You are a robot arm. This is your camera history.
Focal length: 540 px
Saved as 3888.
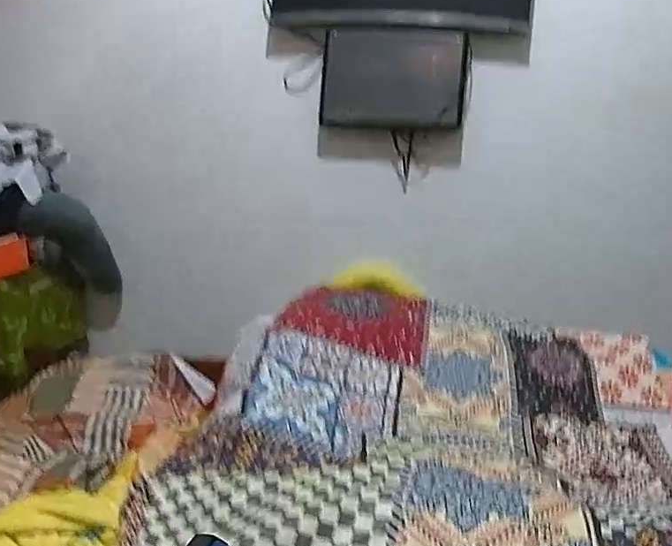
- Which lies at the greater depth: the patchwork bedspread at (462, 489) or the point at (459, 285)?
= point at (459, 285)
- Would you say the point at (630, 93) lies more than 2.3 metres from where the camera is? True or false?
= false
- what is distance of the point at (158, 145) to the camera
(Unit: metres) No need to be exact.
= 1.7
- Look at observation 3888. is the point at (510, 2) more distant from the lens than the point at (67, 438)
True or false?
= true
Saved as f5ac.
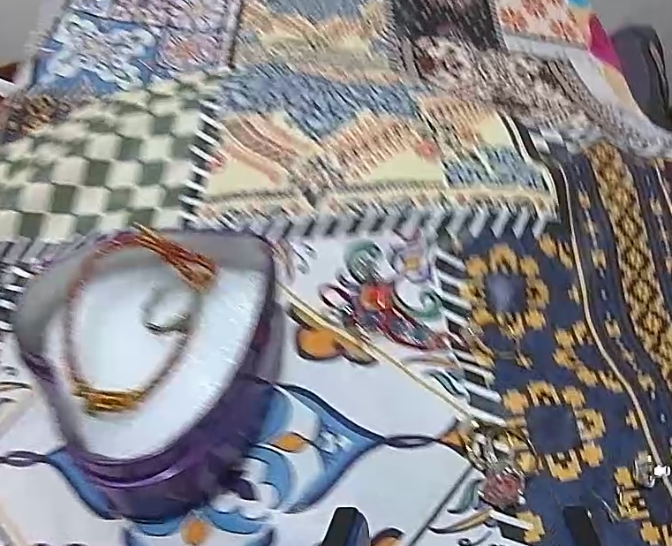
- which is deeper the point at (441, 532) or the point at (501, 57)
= point at (501, 57)
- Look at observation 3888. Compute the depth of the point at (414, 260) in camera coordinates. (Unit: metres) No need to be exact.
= 1.6
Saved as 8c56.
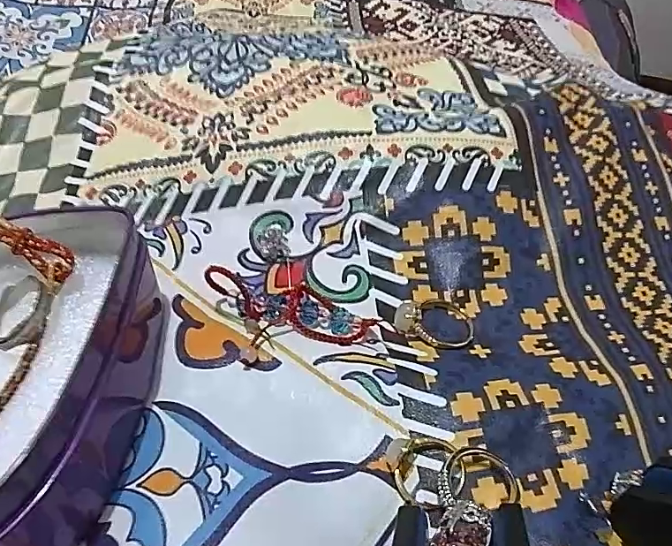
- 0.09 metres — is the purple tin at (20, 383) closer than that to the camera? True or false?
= false
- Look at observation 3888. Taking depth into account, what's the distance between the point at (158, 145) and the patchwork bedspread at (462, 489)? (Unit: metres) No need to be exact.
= 1.5
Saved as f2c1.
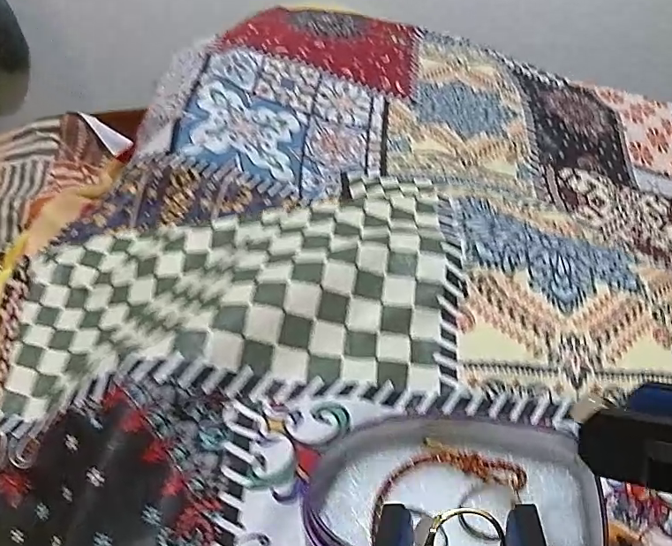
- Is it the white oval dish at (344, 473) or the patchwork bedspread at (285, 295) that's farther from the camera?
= patchwork bedspread
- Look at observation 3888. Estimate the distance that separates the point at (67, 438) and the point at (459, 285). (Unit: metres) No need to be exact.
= 1.2
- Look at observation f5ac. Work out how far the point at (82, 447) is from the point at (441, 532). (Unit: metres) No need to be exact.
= 0.1
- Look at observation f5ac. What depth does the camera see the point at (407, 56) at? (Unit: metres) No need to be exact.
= 0.6
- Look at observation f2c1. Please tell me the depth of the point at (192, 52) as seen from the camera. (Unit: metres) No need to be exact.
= 0.6
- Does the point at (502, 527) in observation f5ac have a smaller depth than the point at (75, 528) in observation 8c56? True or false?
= false
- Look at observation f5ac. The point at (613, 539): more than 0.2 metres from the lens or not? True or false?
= false
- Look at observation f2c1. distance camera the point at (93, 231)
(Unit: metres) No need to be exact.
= 0.4
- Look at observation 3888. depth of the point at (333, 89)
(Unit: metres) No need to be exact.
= 1.5
